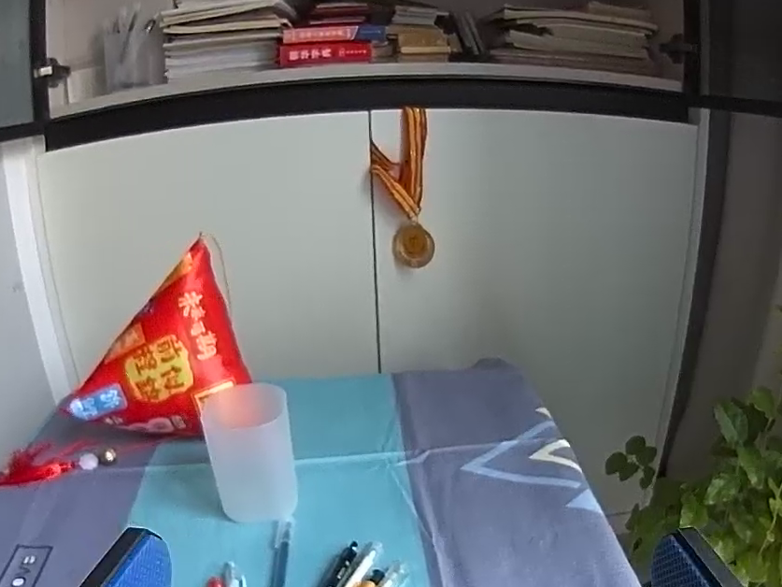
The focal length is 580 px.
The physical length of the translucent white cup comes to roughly 113 mm.
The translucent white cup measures 64 mm across.
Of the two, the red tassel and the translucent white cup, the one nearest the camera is the translucent white cup.
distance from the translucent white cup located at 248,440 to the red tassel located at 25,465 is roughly 295 mm
